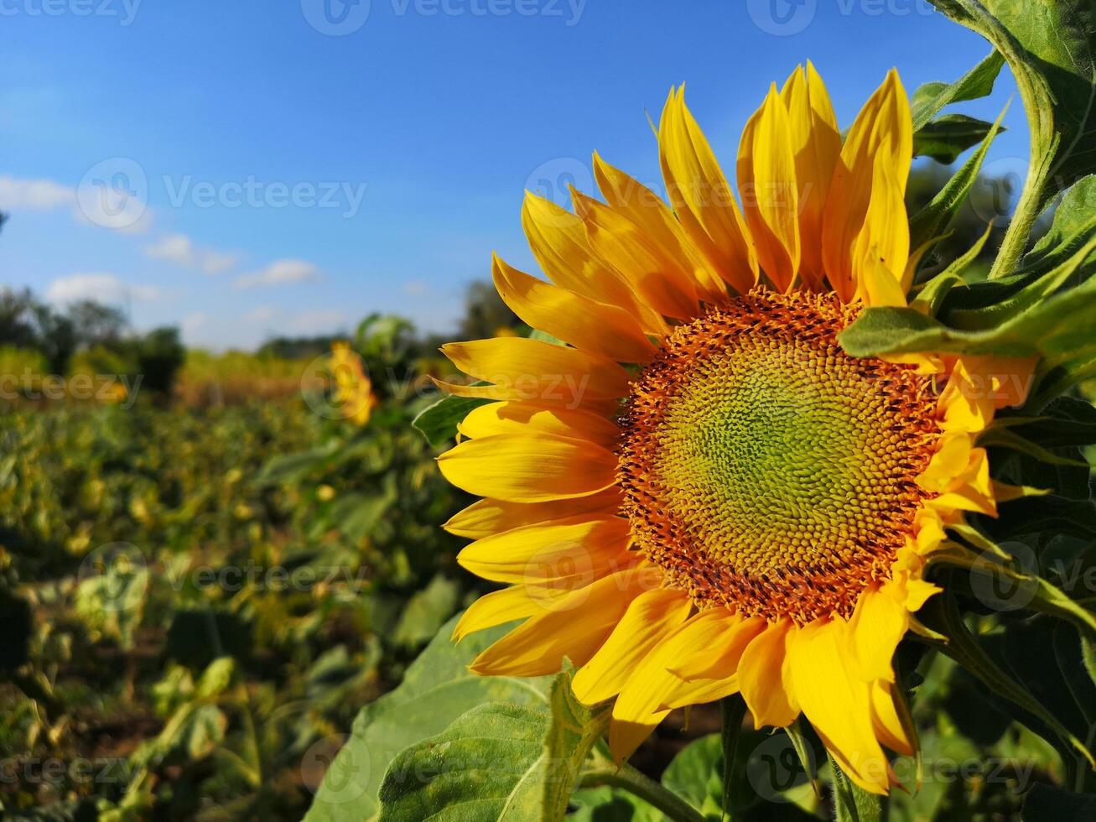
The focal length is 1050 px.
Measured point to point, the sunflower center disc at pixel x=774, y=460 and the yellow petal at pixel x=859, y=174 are ten centimetres apart.
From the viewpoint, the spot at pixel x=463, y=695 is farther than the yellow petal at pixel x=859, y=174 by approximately eleven centimetres.
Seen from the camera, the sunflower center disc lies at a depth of thirty-five centimetres.
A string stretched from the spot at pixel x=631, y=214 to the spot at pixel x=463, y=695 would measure twenty-one centimetres.
